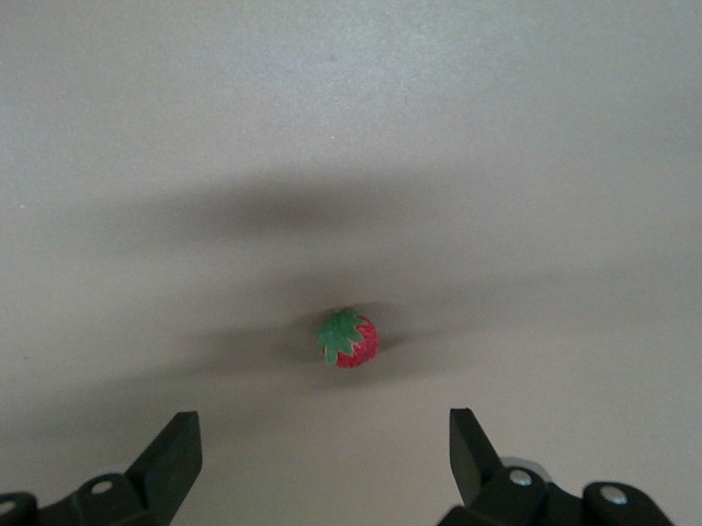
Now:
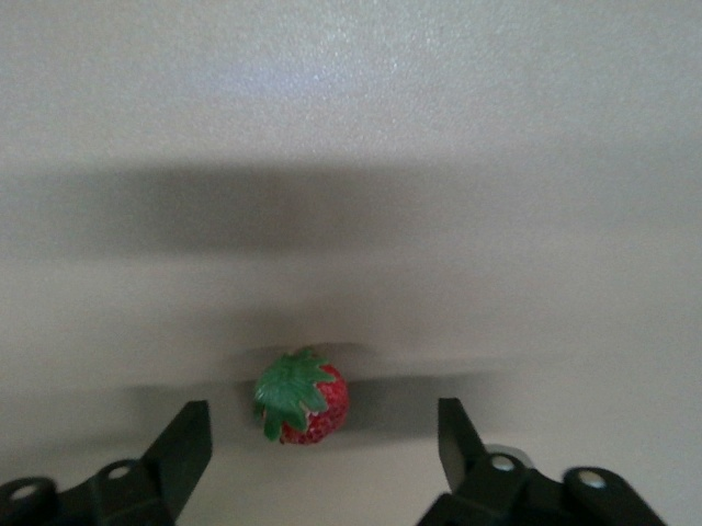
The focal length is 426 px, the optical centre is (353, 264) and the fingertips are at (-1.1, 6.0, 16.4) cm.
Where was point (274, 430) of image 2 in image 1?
[332, 357]
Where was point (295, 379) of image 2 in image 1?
[342, 325]
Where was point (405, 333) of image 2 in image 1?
[426, 294]
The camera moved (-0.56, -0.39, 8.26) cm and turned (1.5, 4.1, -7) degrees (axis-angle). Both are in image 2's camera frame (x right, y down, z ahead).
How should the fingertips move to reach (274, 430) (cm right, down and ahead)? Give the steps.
Match in image 1: (332, 357)
Lens distortion: small
With the camera's turn undone = (332, 357) rotated by (-1.5, -4.1, 7) degrees = (289, 364)
Parallax in y = 364 - 430 = -66 px
Pixels from centre = 364 - 264 = 100 px
Depth = (focal length · move down - pixels from centre · move ahead) / parallax = (426 · (-0.39) - 100 · 8.26) / (-66) = (-166.14 - 826) / (-66) = -992.14 / (-66) = 15.0 cm
Right of the camera = (x - centre x) · depth / focal length = (274 - 353) · 15.0 / 426 = -2.8 cm
Down from the camera = (y - centre y) · depth / focal length = (430 - 264) · 15.0 / 426 = 5.8 cm
From the fingertips = (right, down, depth) - fingertips = (-2.8, 5.8, 15.0) - (-1.1, 6.0, 16.4) = (-1.7, -0.2, -1.4) cm
Is that point where the fingertips would close? yes
